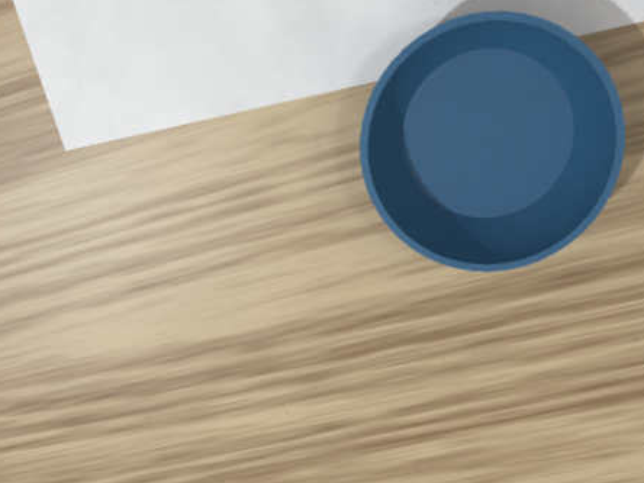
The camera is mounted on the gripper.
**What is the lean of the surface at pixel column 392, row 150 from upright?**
36°

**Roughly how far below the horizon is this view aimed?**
70°

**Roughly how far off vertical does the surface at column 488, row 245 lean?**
28°

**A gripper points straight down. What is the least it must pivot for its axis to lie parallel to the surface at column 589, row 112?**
34°

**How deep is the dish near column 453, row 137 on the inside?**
0.027 meters

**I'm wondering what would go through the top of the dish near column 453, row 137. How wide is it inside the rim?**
0.106 meters

